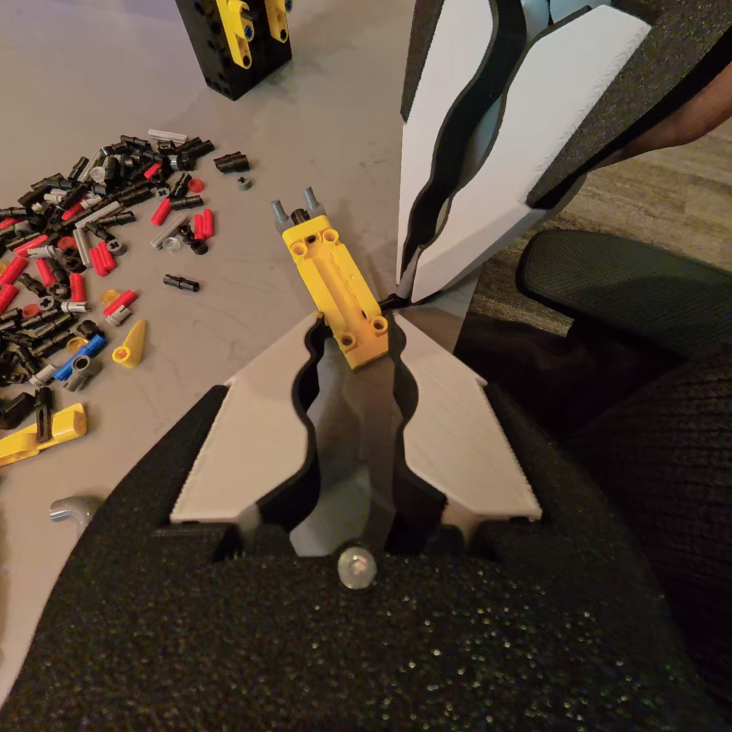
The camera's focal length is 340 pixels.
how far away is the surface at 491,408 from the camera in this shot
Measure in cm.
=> 8.8 cm.
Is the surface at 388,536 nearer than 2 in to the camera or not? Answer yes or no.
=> No.
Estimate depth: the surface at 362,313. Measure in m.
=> 0.154 m.
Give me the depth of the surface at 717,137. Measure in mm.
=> 1227 mm.
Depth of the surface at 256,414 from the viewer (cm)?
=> 8.5 cm.
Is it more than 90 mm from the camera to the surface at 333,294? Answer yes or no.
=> Yes.
